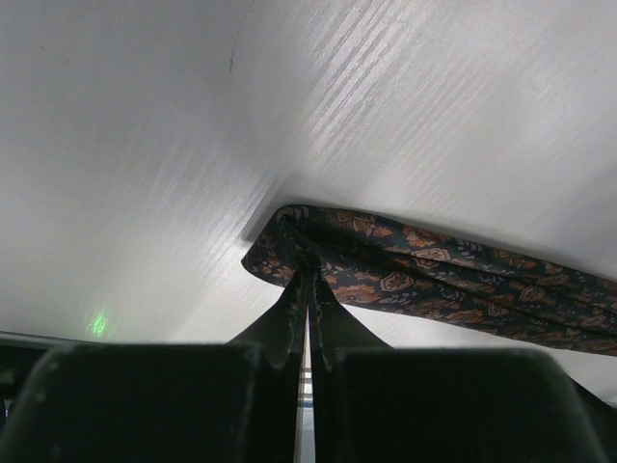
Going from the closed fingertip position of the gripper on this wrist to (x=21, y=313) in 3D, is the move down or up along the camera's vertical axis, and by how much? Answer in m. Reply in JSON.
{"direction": "down", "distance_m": 0.023}

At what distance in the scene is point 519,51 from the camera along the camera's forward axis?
0.112 meters

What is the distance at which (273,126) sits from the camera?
12.0cm

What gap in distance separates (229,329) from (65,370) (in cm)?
19.3

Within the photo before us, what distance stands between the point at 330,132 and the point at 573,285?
0.621ft

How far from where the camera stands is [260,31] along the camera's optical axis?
3.86 inches

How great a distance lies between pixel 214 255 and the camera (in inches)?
6.48

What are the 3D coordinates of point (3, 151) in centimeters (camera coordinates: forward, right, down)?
(11.4, -9.4, -2.4)

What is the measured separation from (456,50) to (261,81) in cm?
5.8

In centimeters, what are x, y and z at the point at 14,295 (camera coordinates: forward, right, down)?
(16.7, -13.4, 3.0)

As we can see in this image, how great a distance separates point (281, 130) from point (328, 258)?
0.060 m

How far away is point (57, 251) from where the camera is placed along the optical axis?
14.9cm

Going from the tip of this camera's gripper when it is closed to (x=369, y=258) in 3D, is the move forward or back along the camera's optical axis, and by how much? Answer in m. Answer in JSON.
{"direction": "forward", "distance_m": 0.024}

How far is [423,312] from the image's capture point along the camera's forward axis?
0.208 m

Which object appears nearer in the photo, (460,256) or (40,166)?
(40,166)

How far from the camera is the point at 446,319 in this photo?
0.221 meters

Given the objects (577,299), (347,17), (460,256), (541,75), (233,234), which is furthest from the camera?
(577,299)

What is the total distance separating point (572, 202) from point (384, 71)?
0.393ft

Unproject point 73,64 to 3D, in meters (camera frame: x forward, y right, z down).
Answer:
(0.098, -0.062, -0.044)

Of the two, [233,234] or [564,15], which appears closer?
[564,15]

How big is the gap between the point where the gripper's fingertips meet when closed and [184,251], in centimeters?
5.4

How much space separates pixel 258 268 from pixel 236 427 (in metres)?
0.137

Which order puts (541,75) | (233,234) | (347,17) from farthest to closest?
(233,234), (541,75), (347,17)

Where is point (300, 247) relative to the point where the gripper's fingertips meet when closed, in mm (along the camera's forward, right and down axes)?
(3, -3, -11)

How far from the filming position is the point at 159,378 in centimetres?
3.2

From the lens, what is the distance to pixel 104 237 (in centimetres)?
14.7

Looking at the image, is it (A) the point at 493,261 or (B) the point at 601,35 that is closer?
(B) the point at 601,35
